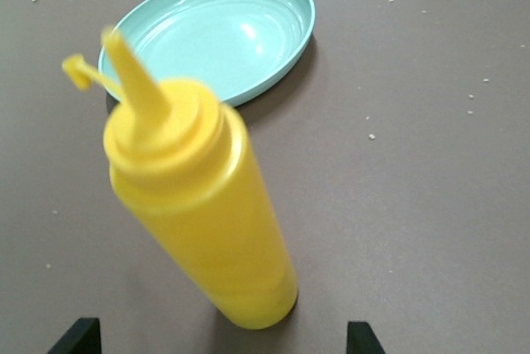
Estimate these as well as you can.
[request] Could you tell me the side and height adjustment to line the gripper up with the yellow squeeze bottle, in mm?
[reply] 9mm to the left and 68mm up.
[request] how far is the mint-green plate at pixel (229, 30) in front of gripper along the direction its pointing
Report lengths in mm.
[reply] 259mm.
